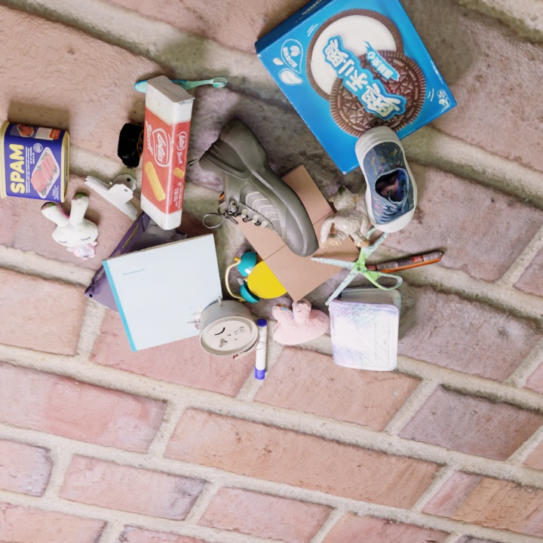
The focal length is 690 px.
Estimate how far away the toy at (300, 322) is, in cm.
125.1
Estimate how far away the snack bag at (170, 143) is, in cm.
102.7
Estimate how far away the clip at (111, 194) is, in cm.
109.3
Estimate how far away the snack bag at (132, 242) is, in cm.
116.8
